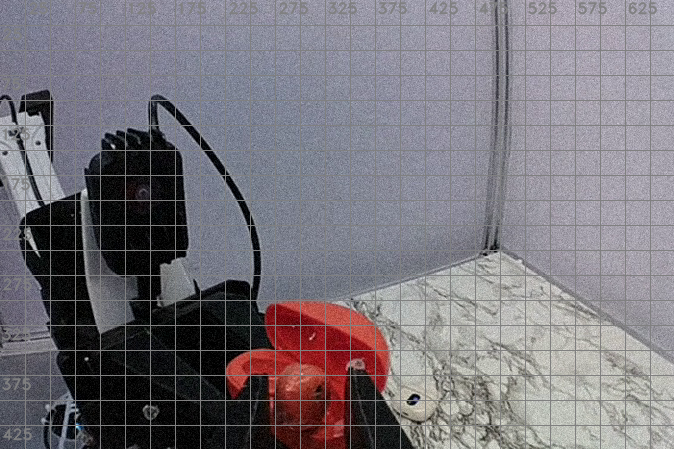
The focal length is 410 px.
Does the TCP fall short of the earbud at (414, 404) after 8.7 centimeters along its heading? Yep.
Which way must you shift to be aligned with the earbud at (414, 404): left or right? right
